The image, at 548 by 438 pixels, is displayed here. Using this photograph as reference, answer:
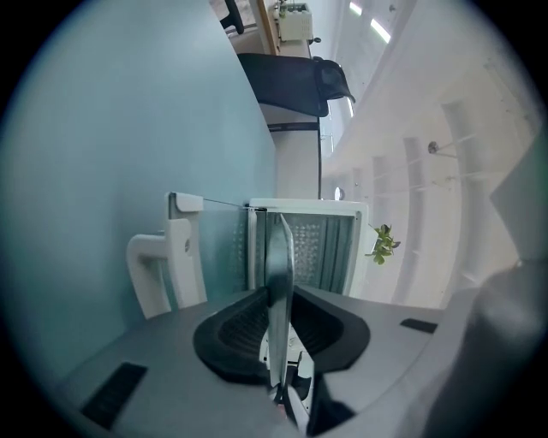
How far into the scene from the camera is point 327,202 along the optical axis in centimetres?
23.9

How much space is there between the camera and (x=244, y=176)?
0.273 m

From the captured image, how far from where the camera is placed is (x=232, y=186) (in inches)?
8.84

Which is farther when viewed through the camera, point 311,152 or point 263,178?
point 311,152

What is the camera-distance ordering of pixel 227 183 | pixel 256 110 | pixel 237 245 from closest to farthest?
pixel 227 183 → pixel 237 245 → pixel 256 110

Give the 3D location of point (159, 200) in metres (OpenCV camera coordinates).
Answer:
(-0.102, -0.019, 0.091)

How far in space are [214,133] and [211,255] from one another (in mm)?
178

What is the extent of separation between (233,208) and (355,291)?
12.46 inches

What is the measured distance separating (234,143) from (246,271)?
0.897 ft

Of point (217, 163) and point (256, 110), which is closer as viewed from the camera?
point (217, 163)

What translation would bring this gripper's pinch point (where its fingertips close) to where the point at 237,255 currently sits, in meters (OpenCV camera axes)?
(-0.083, 0.014, 0.140)

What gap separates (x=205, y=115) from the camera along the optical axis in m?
0.128

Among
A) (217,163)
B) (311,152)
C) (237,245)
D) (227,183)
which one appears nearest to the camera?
(217,163)

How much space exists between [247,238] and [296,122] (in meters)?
0.711

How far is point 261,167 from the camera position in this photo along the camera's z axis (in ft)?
1.298

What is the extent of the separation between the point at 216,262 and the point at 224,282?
0.050m

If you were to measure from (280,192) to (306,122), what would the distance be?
0.437m

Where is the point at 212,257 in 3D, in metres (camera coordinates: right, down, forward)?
(-0.092, 0.053, 0.176)

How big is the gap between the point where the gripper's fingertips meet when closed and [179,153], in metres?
0.163

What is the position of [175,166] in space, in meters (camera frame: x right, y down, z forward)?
(-0.099, -0.056, 0.104)

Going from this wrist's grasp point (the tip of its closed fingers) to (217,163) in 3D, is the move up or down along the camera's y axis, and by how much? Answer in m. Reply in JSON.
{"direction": "up", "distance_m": 0.139}

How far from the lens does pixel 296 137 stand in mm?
644

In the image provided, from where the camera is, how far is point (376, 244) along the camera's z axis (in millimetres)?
294

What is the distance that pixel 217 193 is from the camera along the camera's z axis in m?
0.182

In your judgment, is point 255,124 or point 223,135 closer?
point 223,135

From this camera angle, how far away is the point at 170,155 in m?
0.096

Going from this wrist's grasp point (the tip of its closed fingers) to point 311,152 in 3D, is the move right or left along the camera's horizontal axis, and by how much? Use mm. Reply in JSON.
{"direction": "right", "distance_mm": 188}
